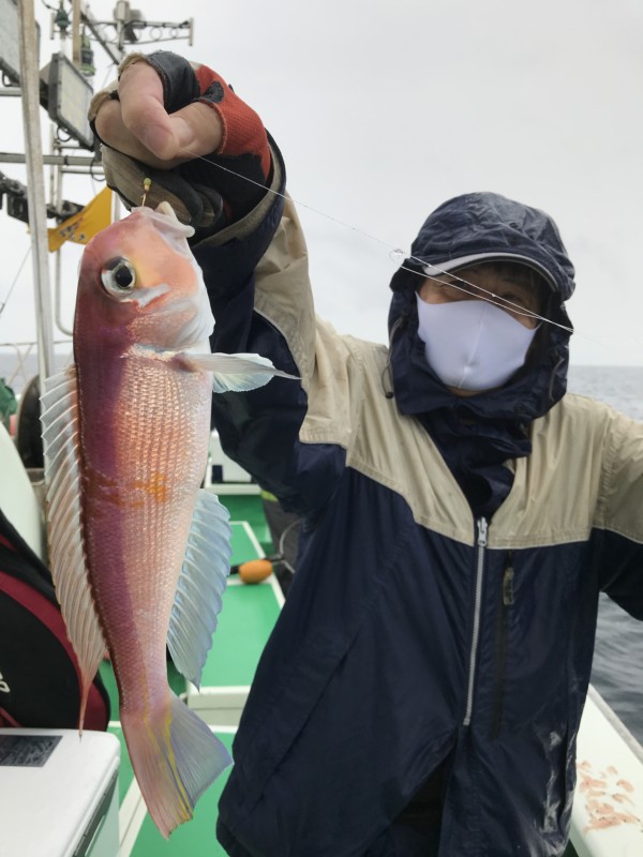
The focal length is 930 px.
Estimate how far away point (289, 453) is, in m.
0.920
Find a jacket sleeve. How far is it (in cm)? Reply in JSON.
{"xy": [289, 342], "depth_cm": 91.5}
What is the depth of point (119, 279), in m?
0.723
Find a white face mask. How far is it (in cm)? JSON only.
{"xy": [472, 343], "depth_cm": 106.7}
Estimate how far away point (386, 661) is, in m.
0.983
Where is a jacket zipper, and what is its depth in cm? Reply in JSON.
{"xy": [476, 616], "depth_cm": 99.2}
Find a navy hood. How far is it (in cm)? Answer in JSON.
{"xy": [549, 357], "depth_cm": 109.2}
